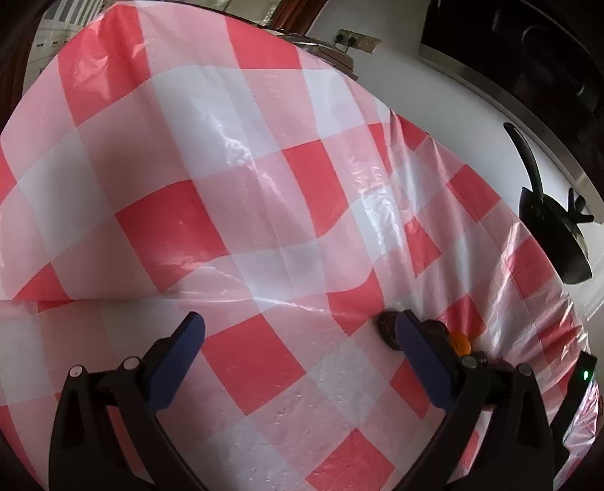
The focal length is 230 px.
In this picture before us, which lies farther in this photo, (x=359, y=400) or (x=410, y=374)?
(x=410, y=374)

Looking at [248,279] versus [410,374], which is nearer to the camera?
[248,279]

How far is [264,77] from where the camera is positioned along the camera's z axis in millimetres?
114

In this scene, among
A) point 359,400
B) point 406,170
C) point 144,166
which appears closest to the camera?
point 144,166

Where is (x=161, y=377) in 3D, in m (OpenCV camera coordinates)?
(-0.049, 0.046, 0.062)

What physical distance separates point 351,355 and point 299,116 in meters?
0.182

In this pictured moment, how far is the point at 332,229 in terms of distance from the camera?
16.1cm

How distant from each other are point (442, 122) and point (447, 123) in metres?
0.019

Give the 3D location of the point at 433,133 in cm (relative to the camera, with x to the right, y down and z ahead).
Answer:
(47.7, -41.3, 67.0)

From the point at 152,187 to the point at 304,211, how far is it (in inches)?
3.57

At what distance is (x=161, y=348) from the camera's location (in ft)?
0.236

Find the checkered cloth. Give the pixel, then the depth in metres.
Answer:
[245, 189], 0.121 metres

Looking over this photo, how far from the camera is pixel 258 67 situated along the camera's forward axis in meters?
0.110

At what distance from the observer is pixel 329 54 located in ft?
1.889

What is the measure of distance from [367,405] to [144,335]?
0.162 m

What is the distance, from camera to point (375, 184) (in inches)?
7.37

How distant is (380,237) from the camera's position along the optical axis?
19.4cm

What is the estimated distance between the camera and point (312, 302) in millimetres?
183
